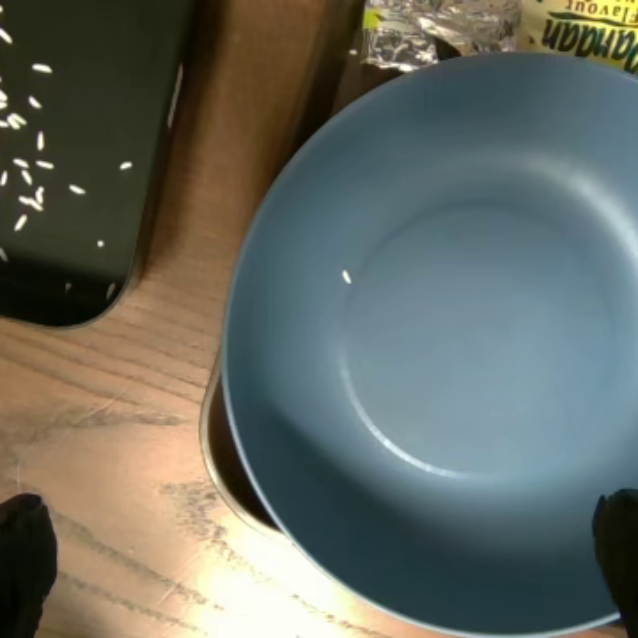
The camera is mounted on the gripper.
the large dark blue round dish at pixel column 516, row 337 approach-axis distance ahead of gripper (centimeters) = 14.4
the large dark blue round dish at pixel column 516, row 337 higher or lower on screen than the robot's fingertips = higher
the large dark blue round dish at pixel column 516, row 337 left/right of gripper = right
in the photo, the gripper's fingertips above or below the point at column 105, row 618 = above
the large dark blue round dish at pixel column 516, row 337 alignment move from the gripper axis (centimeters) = right 8.3 and down 4.1
